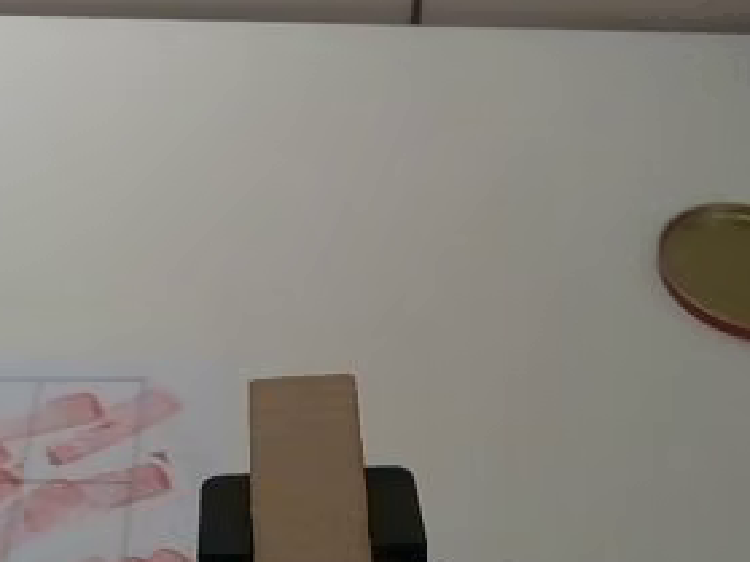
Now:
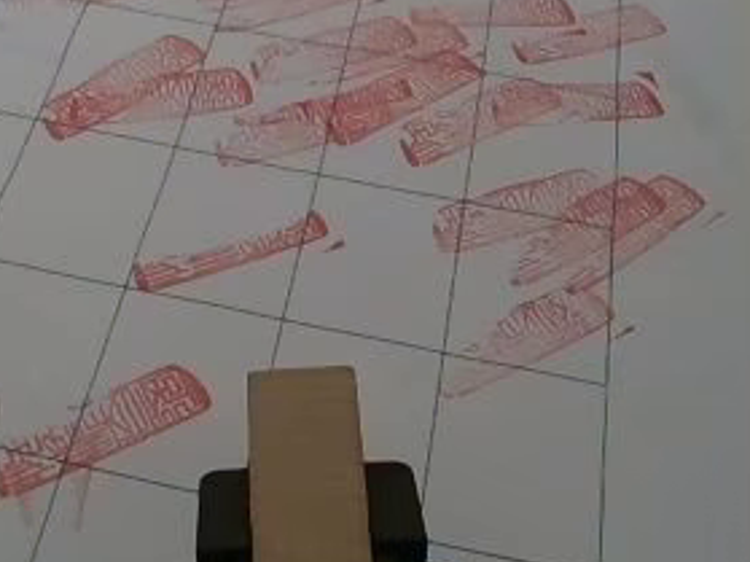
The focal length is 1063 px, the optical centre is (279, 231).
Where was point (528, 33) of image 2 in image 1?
[62, 436]
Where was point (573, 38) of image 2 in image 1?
[100, 432]
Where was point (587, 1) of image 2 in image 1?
[115, 394]
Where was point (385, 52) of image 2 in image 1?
out of view
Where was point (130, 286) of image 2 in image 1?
out of view
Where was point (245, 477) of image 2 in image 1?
on the gripper
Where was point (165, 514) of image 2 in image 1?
out of view
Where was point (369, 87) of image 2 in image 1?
out of view
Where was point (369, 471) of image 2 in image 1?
on the gripper
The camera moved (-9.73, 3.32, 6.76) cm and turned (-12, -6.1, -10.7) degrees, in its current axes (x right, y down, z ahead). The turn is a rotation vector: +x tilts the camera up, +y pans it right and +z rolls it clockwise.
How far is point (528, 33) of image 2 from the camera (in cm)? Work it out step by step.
In image 1: (62, 436)
Lens distortion: small
Corrected for the turn = (62, 436) rotated by (12, 6.1, 10.7) degrees = (167, 179)
Shift in x = 167 − 528 = -361 px
Pixels from centre = 167 − 279 = -112 px
Depth = (focal length × move right − pixels from centre × move ahead) / shift = (1063 × (-9.73) − (-112) × 6.76) / (-361) = (-10342.99 − (-757.12)) / (-361) = -9585.87 / (-361) = 26.6 cm
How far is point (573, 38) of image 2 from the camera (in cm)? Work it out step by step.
In image 1: (100, 432)
Lens distortion: small
Corrected for the turn = (100, 432) rotated by (12, 6.1, 10.7) degrees = (204, 182)
Shift in x = 204 − 573 = -369 px
Pixels from centre = 204 − 279 = -75 px
Depth = (focal length × move right − pixels from centre × move ahead) / shift = (1063 × (-9.73) − (-75) × 6.76) / (-369) = (-10342.99 − (-507)) / (-369) = -9835.99 / (-369) = 26.7 cm
